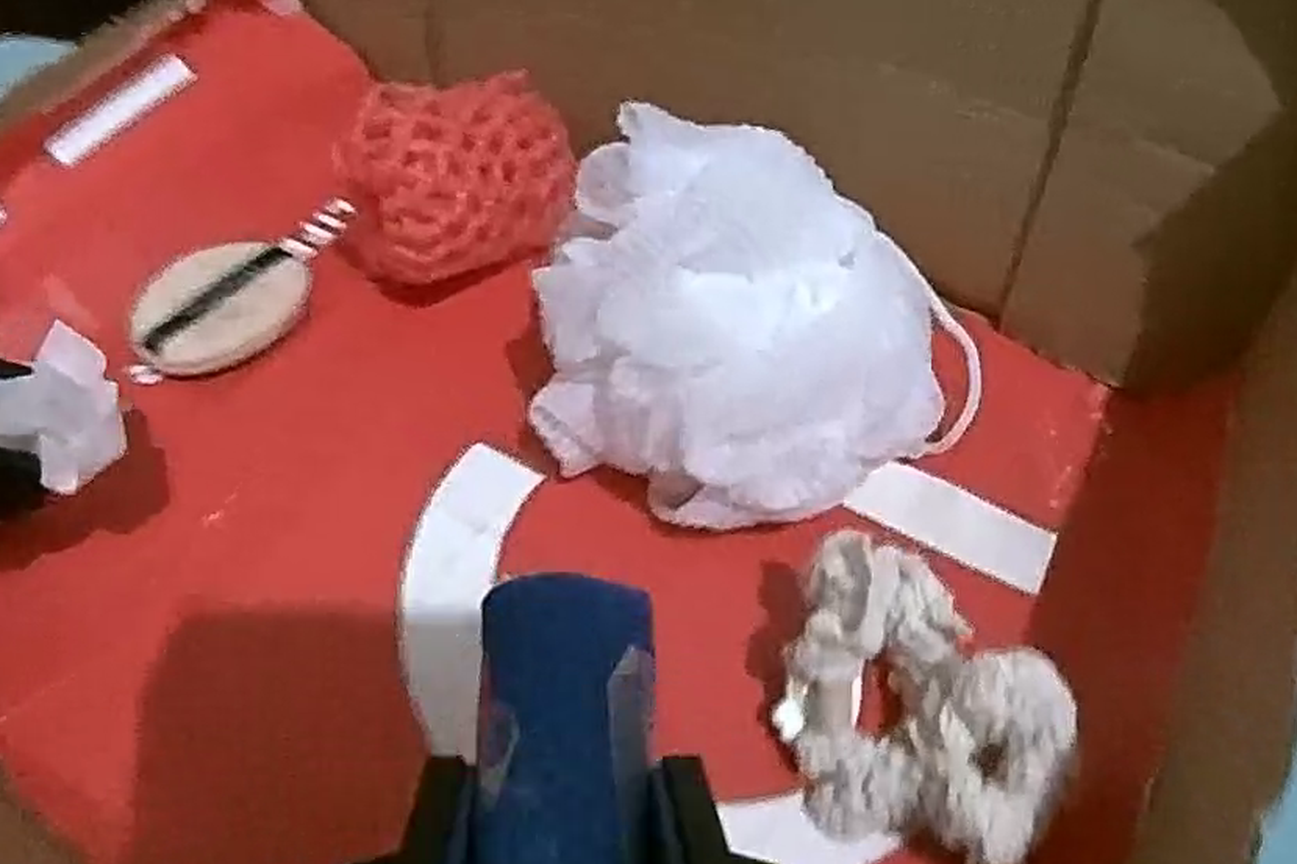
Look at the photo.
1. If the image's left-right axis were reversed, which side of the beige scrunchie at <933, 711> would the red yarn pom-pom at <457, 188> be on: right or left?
right
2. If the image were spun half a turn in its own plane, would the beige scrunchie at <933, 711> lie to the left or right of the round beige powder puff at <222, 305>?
left
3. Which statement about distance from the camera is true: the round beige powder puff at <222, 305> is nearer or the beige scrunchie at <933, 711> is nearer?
the beige scrunchie is nearer
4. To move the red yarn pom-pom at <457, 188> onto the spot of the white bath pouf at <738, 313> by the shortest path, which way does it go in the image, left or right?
right
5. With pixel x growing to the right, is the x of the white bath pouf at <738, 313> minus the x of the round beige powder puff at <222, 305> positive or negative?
positive
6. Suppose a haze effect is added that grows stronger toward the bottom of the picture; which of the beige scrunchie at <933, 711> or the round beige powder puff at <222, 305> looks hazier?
the beige scrunchie
